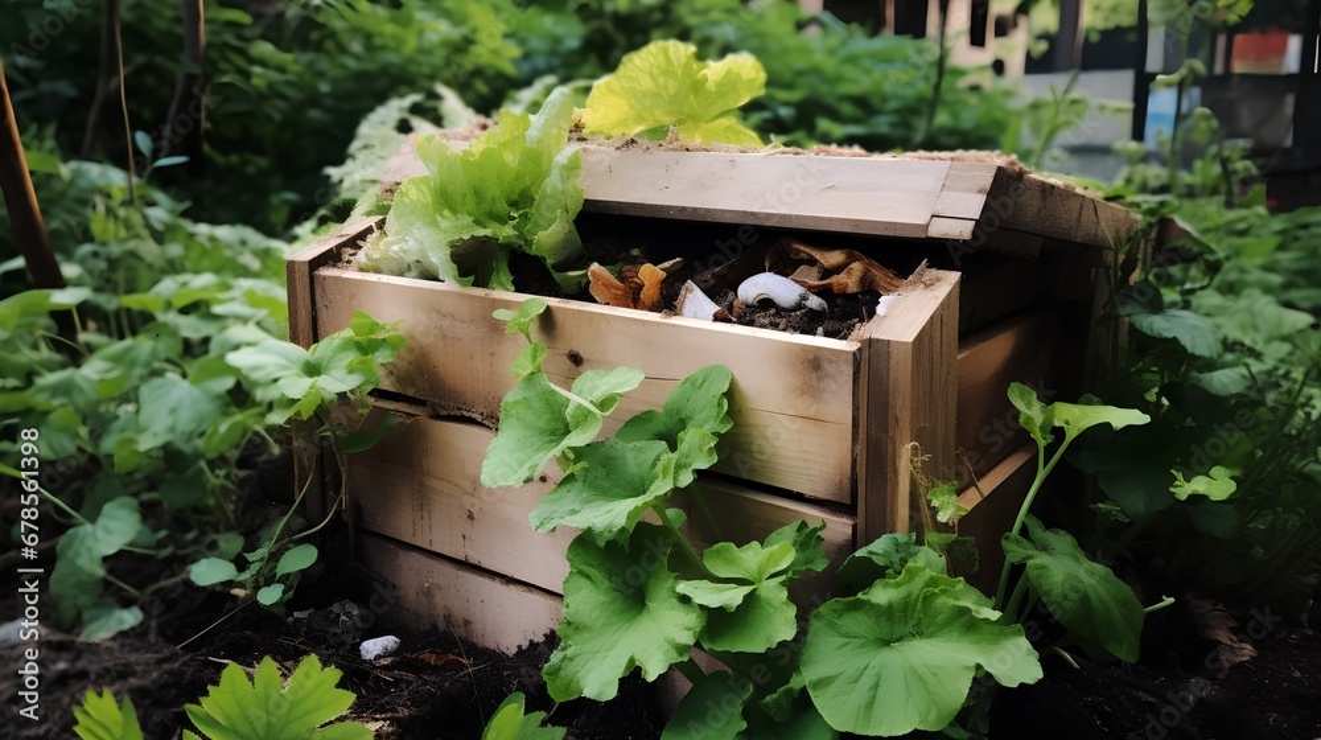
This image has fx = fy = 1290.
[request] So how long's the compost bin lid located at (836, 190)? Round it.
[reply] The real-world length of the compost bin lid located at (836, 190) comes to approximately 0.7 metres.
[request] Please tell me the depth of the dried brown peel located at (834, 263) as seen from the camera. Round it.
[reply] The camera sees the dried brown peel located at (834, 263) at a depth of 1.2 metres.
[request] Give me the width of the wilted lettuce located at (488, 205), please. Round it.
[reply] The wilted lettuce located at (488, 205) has a width of 0.2 metres.
